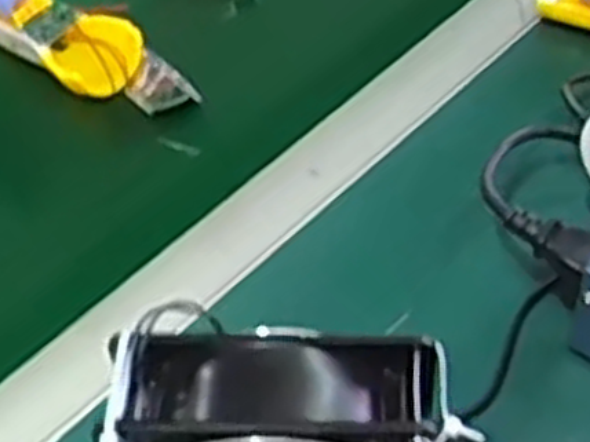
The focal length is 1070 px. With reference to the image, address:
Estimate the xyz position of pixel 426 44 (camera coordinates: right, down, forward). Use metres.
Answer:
(0.079, -0.106, 0.637)

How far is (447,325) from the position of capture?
1.888 ft

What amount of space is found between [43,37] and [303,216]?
197 millimetres

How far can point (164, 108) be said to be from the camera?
2.016 feet

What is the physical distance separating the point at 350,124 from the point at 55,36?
184 millimetres

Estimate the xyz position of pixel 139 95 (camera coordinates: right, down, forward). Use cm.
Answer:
(-8.7, -7.1, 61.9)

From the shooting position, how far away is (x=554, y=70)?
2.043 feet

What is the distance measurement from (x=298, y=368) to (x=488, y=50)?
32.0 centimetres

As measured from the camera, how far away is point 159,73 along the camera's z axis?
61.4 cm

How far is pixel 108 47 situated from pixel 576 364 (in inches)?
12.84

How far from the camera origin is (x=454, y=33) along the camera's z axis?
63.7 centimetres

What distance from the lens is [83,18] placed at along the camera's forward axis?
648mm

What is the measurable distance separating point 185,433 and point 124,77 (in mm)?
300

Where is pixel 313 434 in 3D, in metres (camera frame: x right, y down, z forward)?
(0.007, 0.074, 0.367)

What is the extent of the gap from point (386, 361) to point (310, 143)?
228mm

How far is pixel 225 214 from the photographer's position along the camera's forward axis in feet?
1.919

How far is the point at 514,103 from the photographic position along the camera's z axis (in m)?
0.616

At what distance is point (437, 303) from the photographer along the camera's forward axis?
0.578 meters
